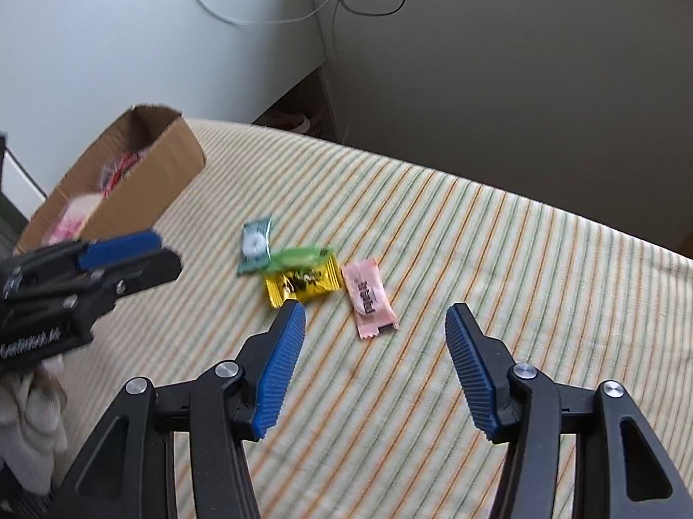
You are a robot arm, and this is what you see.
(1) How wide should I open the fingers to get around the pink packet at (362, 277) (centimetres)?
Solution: 2.0 cm
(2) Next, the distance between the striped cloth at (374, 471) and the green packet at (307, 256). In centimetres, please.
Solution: 13.4 cm
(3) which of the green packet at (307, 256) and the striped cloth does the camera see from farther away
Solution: the green packet
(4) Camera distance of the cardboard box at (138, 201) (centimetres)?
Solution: 22.7 cm
